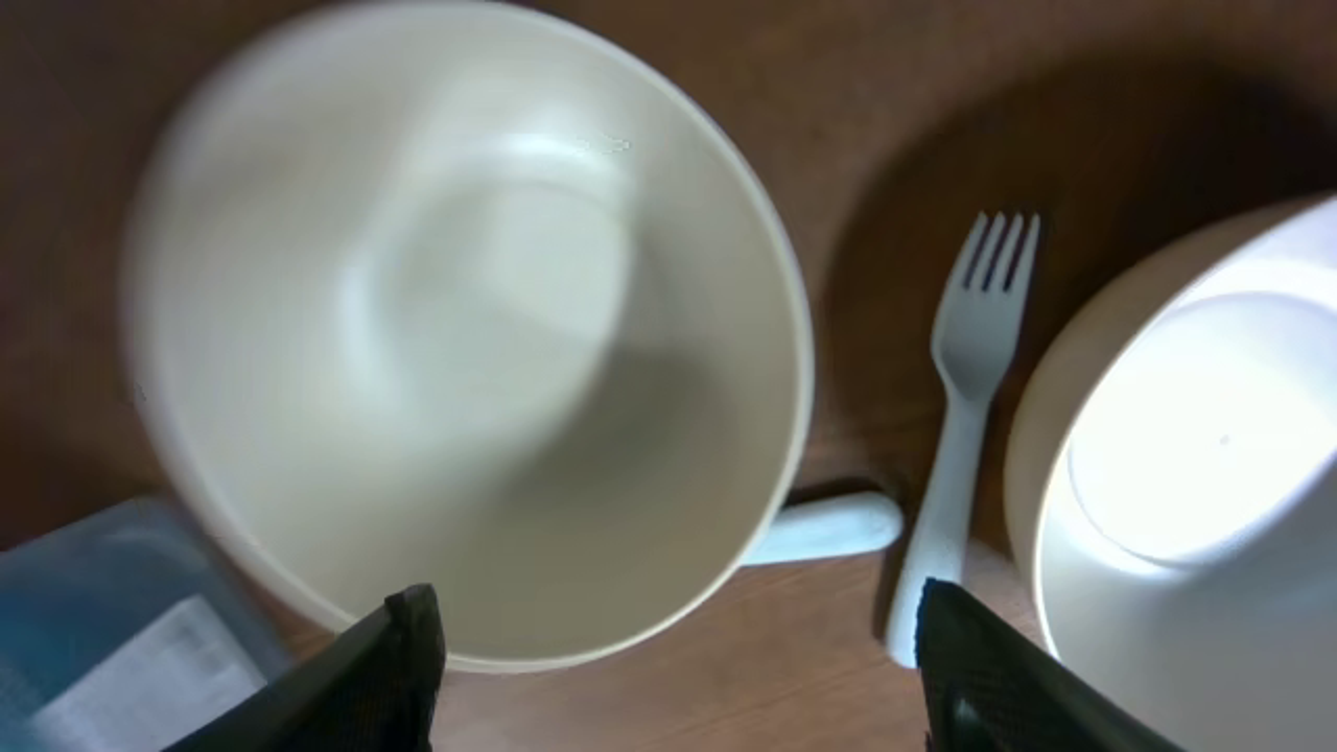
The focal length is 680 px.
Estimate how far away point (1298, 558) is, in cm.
22.8
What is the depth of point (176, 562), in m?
0.250
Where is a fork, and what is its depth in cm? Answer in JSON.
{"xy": [976, 324], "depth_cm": 21.9}
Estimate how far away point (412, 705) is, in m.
0.085
